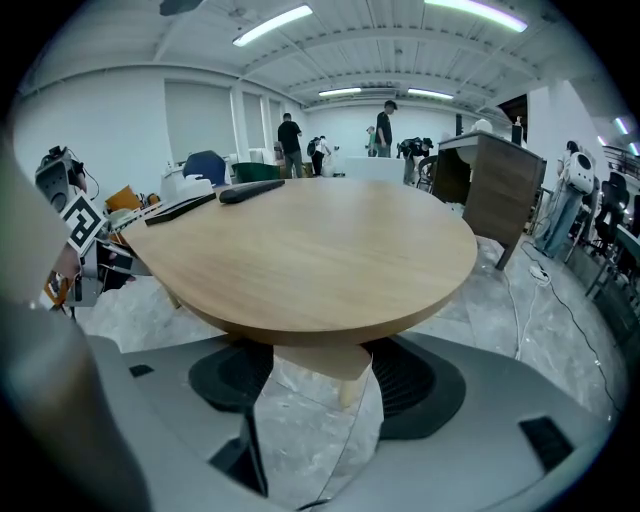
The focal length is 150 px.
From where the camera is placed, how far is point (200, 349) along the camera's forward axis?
5.0 cm

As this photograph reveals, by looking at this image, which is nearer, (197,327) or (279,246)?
(279,246)

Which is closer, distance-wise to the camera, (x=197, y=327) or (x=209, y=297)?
(x=209, y=297)

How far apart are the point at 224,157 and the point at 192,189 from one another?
3.339 m

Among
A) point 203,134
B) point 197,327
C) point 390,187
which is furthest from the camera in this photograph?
point 203,134

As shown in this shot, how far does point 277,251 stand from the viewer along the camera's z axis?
97 millimetres

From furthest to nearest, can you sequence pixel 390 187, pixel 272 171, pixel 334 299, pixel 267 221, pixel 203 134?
1. pixel 272 171
2. pixel 203 134
3. pixel 390 187
4. pixel 267 221
5. pixel 334 299

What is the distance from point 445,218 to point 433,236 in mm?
65

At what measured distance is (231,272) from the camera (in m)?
0.081

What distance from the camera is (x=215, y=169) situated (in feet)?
4.121

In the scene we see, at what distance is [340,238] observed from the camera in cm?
10.8

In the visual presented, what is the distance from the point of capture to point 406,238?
103 mm

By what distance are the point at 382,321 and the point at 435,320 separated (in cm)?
64.4

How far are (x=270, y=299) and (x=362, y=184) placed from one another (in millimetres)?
335

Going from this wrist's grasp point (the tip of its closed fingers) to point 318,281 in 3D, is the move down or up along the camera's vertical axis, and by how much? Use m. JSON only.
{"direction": "up", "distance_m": 0.039}

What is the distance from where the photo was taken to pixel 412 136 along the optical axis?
11.218ft

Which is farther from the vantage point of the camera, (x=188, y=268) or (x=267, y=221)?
(x=267, y=221)

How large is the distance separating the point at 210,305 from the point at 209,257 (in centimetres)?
5.0

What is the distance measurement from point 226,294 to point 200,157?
1862 mm

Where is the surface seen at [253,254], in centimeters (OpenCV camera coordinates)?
(-4.3, 0.1, 9.6)

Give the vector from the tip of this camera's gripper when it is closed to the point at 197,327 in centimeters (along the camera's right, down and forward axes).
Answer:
(-49.1, 25.3, 37.7)

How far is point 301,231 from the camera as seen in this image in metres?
0.121

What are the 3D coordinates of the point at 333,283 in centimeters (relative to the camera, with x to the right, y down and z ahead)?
(0.7, 1.4, 7.1)

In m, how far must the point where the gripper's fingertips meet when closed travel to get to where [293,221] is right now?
0.092

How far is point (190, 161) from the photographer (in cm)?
108.1

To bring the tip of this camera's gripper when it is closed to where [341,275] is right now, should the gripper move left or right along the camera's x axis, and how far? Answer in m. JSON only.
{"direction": "right", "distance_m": 0.019}

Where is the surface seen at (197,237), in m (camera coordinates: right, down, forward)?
(-0.125, -0.017, 0.131)
